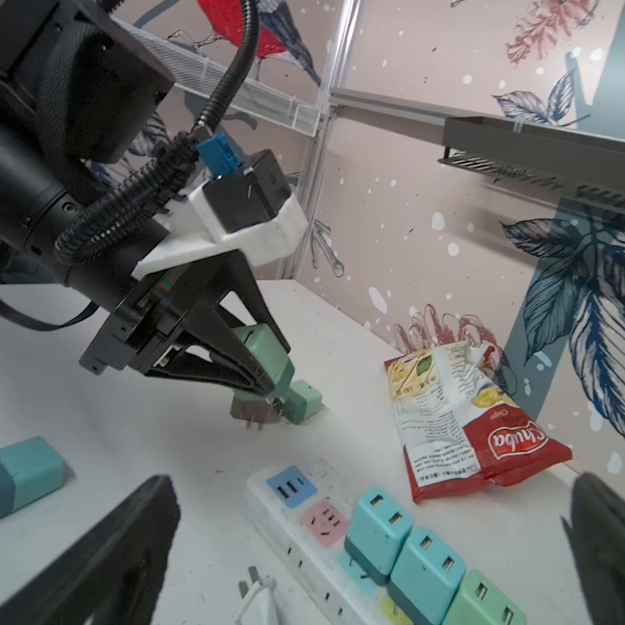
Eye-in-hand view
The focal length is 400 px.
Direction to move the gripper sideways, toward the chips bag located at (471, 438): right.
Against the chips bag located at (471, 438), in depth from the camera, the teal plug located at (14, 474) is closer.
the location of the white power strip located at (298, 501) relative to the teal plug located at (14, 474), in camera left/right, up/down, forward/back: 195 millimetres right, 45 millimetres down and 48 millimetres forward
